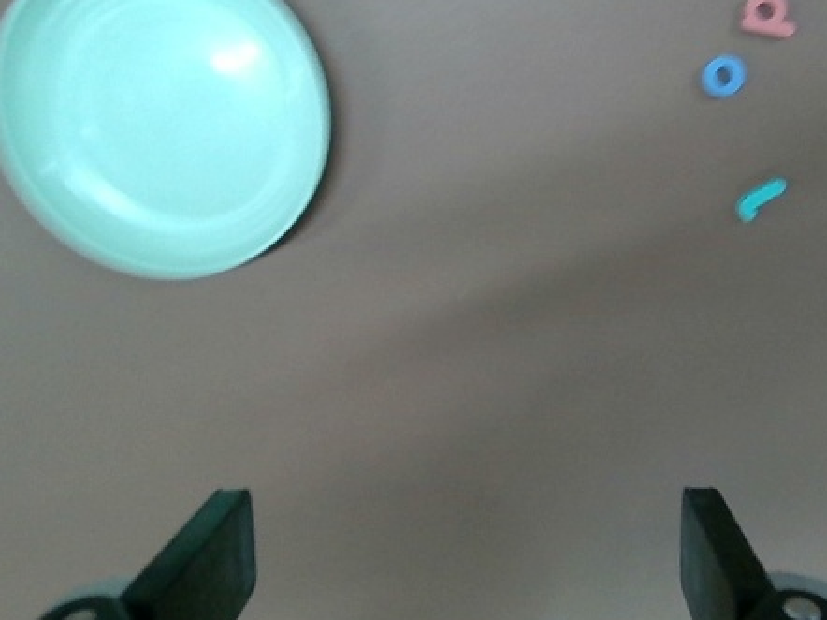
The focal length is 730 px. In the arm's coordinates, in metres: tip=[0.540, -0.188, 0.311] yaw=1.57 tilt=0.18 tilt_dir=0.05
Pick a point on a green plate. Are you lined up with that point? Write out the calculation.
Green plate: pixel (158, 100)
Spot straight below the gripper: (493, 195)
Gap right in the picture ~ -0.206 m
Gap up in the picture ~ 0.066 m
Picture right, in the arm's axes = (cos(yaw), sin(yaw)) = (cos(1.57), sin(1.57)) = (0.001, 1.000)
Picture up, in the arm's axes = (-sin(yaw), cos(yaw)) = (-1.000, 0.001)
Move = gap right * picture right + gap up * picture up = -0.206 * (0.001, 1.000) + 0.066 * (-1.000, 0.001) = (-0.066, -0.206) m
Target = tip + move = (0.540, -0.188) + (-0.066, -0.206) = (0.474, -0.394) m
Distance to move = sqrt((-0.066)**2 + (-0.206)**2) = 0.216 m
Lined up (within 0.02 m)? 0.216 >= 0.02, so no
